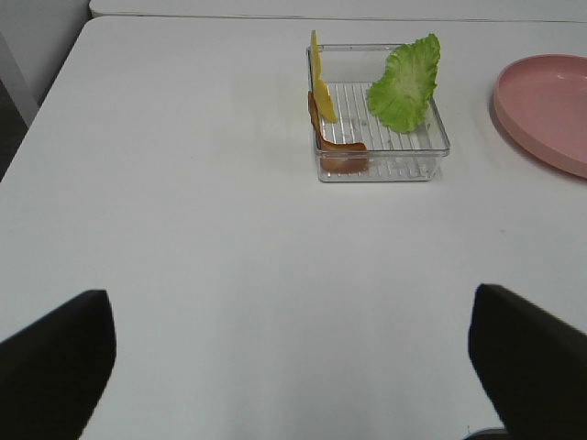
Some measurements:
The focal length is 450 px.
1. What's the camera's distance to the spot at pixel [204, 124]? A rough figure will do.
approximately 0.53 metres
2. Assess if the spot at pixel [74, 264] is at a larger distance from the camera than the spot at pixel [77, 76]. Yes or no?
no
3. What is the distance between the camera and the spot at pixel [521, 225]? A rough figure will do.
approximately 0.44 metres
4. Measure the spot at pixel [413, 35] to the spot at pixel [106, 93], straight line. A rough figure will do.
approximately 0.43 metres
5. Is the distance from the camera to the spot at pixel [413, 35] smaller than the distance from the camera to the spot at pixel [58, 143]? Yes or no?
no
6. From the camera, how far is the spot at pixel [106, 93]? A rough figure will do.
approximately 0.56 metres
